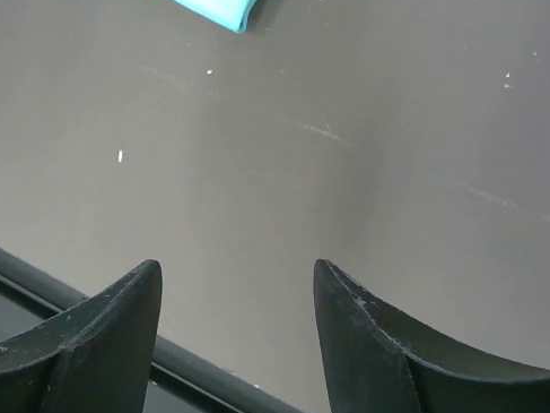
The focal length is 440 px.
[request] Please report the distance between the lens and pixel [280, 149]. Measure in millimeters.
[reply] 277 millimeters from the camera.
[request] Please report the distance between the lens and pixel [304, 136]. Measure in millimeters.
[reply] 271 millimeters from the camera.
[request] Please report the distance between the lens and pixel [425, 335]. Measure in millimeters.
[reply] 87 millimeters from the camera.
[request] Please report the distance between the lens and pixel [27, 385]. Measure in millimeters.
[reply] 54 millimeters from the camera.
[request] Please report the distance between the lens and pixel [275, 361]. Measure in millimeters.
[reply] 304 millimeters from the camera.
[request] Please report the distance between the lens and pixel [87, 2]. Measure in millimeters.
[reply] 296 millimeters from the camera.
